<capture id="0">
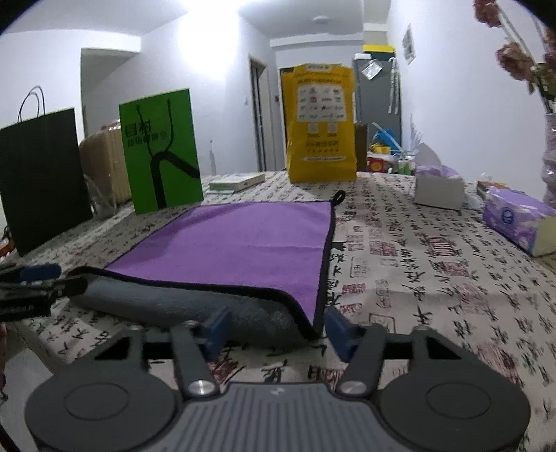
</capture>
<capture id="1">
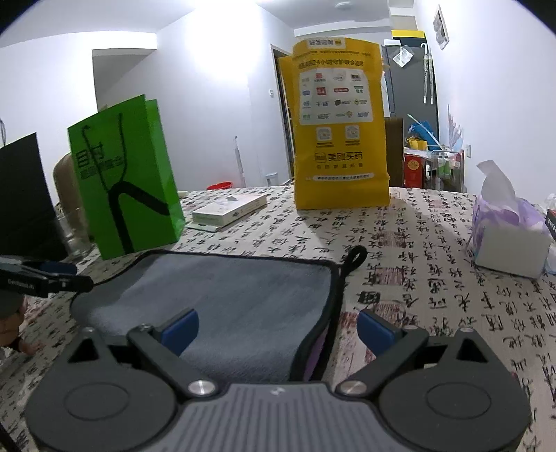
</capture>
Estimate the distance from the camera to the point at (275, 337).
17.9 centimeters

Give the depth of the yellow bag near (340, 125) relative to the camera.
36.9 centimeters

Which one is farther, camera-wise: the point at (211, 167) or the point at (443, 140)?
The point at (211, 167)

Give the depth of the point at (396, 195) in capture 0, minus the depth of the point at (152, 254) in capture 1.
13.3 centimeters

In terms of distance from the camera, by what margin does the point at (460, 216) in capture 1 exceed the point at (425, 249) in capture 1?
7.3 centimeters

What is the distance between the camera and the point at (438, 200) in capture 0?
41.6 centimeters

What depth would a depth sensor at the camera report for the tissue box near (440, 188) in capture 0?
40.5 centimeters

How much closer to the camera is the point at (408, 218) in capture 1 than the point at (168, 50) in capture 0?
197.2 centimeters

